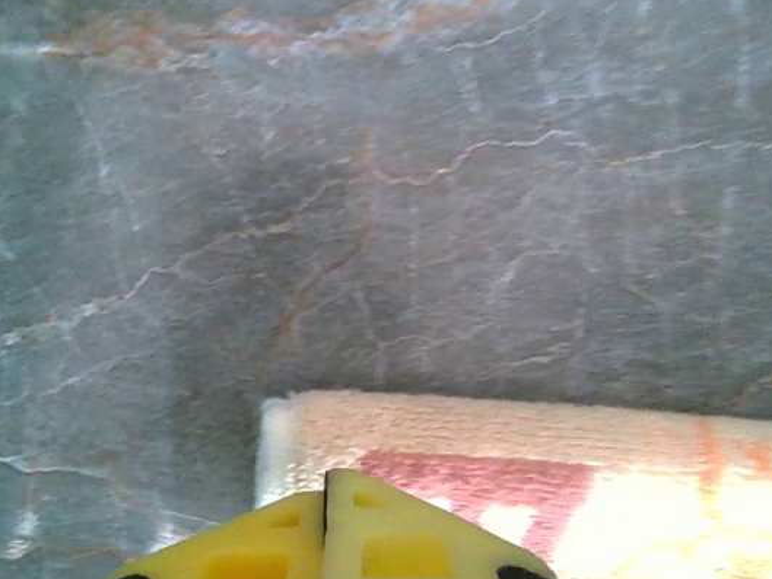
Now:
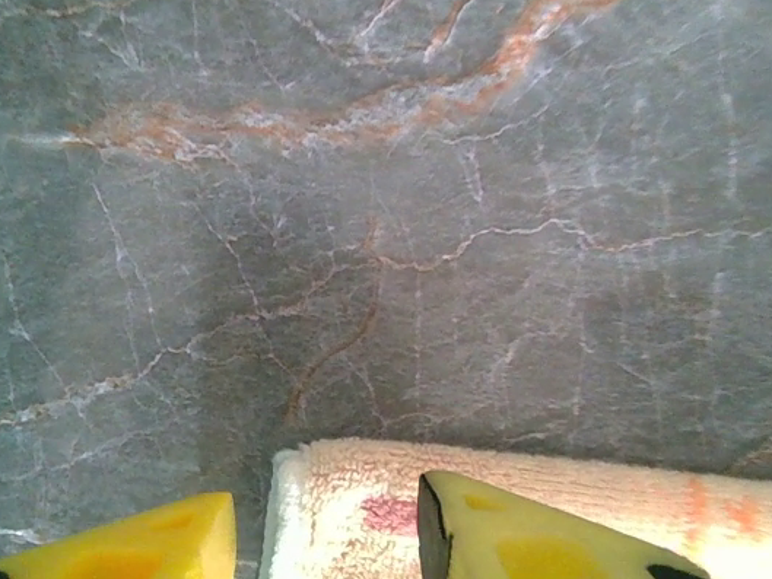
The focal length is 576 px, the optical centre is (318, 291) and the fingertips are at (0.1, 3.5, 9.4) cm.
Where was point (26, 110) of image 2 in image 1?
[3, 18]
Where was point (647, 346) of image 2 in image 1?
[653, 265]
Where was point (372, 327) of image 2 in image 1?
[366, 245]
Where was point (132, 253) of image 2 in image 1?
[116, 168]
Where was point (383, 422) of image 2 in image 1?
[378, 345]
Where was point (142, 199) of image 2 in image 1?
[125, 111]
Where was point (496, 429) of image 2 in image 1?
[497, 352]
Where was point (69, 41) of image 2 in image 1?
out of view
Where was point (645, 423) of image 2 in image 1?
[653, 346]
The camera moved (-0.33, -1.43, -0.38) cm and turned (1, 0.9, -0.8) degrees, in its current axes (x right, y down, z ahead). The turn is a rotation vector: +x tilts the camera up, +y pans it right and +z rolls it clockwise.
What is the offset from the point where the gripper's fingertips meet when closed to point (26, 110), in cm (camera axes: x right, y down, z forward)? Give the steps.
Same point in image 1: (3, 18)
Lens distortion: small
Without the rotation = (3, 18) rotated by (-1, -0.9, 0.8) degrees = (-2, 23)
Disparity in y = 23 - 110 = -87 px
Pixels from centre = 23 - 291 = -268 px
Depth = (focal length · move down - pixels from centre · move ahead) / disparity = (576 · (-1.43) - (-268) · (-0.38)) / (-87) = (-823.68 - 101.84) / (-87) = -925.52 / (-87) = 10.6 cm
Right of the camera = (x - centre x) · depth / focal length = (26 - 318) · 10.6 / 576 = -5.4 cm
Down from the camera = (y - centre y) · depth / focal length = (110 - 291) · 10.6 / 576 = -3.3 cm
From the fingertips = (right, down, depth) - fingertips = (-5.4, -3.3, 10.6) - (0.1, 3.5, 9.4) = (-5.5, -6.8, 1.2) cm
Is that point where the fingertips would close? no
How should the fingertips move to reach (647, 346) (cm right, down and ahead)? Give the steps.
Same point in image 1: (653, 265)
Lens distortion: small
Without the rotation = (653, 265) rotated by (-1, -0.9, 0.8) degrees = (641, 280)
Disparity in y = 280 - 346 = -66 px
Pixels from centre = 280 - 291 = -11 px
Depth = (focal length · move down - pixels from centre · move ahead) / disparity = (576 · (-1.43) - (-11) · (-0.38)) / (-66) = (-823.68 - 4.18) / (-66) = -827.86 / (-66) = 12.5 cm
Right of the camera = (x - centre x) · depth / focal length = (647 - 318) · 12.5 / 576 = 7.1 cm
Down from the camera = (y - centre y) · depth / focal length = (346 - 291) · 12.5 / 576 = 1.2 cm
From the fingertips = (right, down, depth) - fingertips = (7.1, 1.2, 12.5) - (0.1, 3.5, 9.4) = (7.0, -2.3, 3.1) cm
Is that point where the fingertips would close? no
